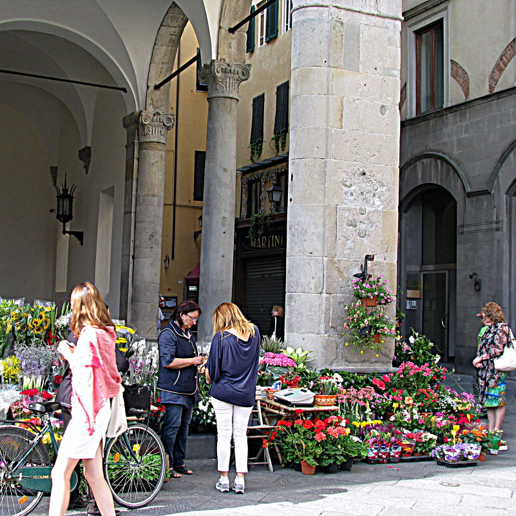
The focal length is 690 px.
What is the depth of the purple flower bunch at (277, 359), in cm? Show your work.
Endpoints: (262, 360), (294, 361)
Actual span ~ 31.2 cm
Span in the image = sqrt((294 - 262)**2 + (361 - 360)**2) = 32 px
Depth = focal length * actual span / span in the image = 690 * 31.2 / 32 = 672.8 cm
